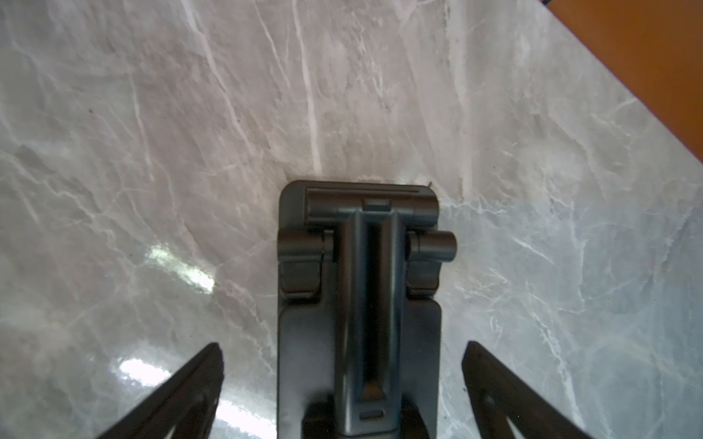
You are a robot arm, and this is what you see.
1. Estimate depth: pixel column 281, row 301.
A: 28.1 cm
B: 5.9 cm
C: 9.9 cm
D: 16.7 cm
C: 9.9 cm
2. Distance, pixel column 277, row 272 to pixel column 576, row 202?
A: 9.7 cm
B: 6.0 cm
C: 3.7 cm
D: 15.8 cm
D: 15.8 cm
3. Which has the larger depth value, pixel column 593, row 388 or pixel column 510, row 76?
A: pixel column 593, row 388
B: pixel column 510, row 76
A: pixel column 593, row 388
4. What's the depth of pixel column 287, row 56 in this frame?
A: 23.3 cm
B: 15.4 cm
C: 10.1 cm
C: 10.1 cm
5. Looking at this photo, what's the depth of pixel column 544, row 57?
A: 12.5 cm
B: 6.5 cm
C: 3.4 cm
D: 24.0 cm
A: 12.5 cm
6. between pixel column 576, row 202 and pixel column 277, row 272 which is further from camera
A: pixel column 277, row 272
B: pixel column 576, row 202
B: pixel column 576, row 202
